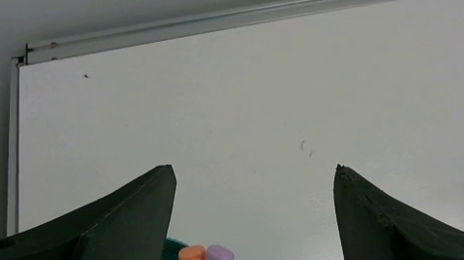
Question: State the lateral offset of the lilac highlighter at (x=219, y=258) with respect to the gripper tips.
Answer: About 1.2 inches to the left.

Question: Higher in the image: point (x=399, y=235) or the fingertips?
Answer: In the image, the fingertips appear higher than point (x=399, y=235).

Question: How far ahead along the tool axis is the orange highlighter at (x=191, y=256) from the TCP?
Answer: 1.6 inches ahead.

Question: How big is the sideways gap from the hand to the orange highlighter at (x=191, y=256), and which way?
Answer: 2.2 inches to the left or so.

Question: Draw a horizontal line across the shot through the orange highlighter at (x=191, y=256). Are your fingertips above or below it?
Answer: In the shot, the fingertips are above the orange highlighter at (x=191, y=256).

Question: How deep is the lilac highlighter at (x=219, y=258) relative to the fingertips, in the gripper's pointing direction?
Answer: About 1.3 inches, forward only.

